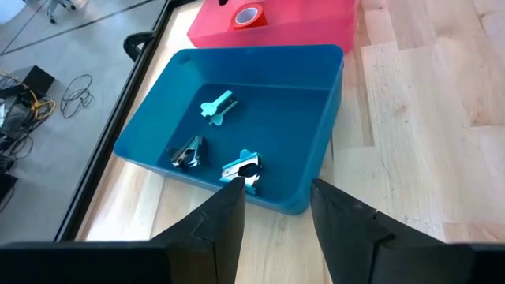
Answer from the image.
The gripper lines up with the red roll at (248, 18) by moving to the left.
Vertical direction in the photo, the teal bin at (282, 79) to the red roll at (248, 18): up.
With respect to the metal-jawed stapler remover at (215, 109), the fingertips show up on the right side of the frame.
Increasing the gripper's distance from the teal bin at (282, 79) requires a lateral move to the left.
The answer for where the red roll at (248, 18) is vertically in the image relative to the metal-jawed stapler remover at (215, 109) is up.
